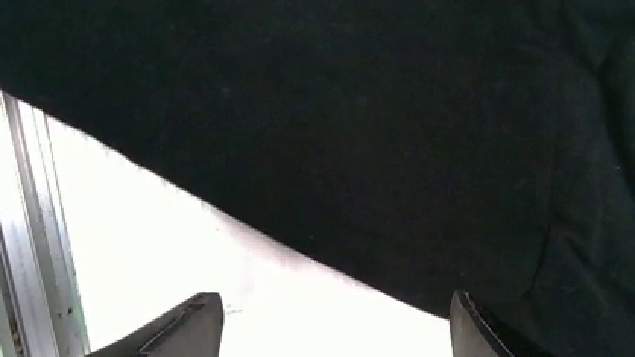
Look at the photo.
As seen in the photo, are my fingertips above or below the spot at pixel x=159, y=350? In the photo, the fingertips are above the spot at pixel x=159, y=350.
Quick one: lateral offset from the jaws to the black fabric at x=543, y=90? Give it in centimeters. Maybe 6.9 centimeters right.
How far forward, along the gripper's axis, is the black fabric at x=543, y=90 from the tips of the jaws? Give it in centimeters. 8.9 centimeters more.
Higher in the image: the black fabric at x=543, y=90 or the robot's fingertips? The black fabric at x=543, y=90 is higher in the image.
